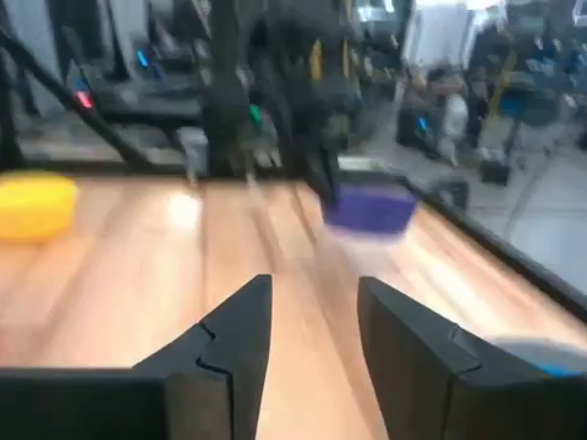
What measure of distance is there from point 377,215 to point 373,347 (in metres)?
0.37

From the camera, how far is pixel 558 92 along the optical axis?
15.997 feet

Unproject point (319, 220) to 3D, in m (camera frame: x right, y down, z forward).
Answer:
(0.040, 0.001, 0.616)

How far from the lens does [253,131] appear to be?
0.71 metres

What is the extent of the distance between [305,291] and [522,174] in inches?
194.28

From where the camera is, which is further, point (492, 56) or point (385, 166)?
point (492, 56)

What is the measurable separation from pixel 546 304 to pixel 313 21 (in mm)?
404

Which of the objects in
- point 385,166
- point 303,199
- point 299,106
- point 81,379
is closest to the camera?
point 81,379

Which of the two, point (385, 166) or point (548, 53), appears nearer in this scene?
point (385, 166)

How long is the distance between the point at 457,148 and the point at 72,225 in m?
5.29

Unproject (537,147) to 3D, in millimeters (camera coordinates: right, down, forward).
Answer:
(3162, -943, 5173)

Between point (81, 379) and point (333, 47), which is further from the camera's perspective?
point (333, 47)

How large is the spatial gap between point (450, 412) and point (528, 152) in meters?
6.04

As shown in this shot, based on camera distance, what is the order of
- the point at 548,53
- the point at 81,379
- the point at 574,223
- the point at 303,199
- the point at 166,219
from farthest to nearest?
the point at 548,53 → the point at 574,223 → the point at 303,199 → the point at 166,219 → the point at 81,379

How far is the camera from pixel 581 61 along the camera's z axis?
4.75 meters

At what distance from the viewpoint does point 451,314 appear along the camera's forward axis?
415 mm

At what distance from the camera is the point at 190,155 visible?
768 millimetres

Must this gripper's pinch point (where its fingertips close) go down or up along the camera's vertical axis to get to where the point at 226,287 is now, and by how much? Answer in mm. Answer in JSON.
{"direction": "down", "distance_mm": 53}

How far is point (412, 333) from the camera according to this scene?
0.238ft

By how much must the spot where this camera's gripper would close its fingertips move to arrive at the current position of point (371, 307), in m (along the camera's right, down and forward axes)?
(0.010, 0.001, -0.016)

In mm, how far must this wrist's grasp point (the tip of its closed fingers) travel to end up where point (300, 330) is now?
273

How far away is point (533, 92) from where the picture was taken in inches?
193.78

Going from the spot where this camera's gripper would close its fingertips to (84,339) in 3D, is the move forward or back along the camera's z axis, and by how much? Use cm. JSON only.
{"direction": "forward", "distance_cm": 22.0}

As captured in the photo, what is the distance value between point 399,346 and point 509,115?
229.34 inches

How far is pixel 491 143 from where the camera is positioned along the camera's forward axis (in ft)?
16.98

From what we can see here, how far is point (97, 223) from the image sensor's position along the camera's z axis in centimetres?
53.6

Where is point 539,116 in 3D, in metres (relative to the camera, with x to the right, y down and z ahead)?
(3.093, -1.298, 5.009)
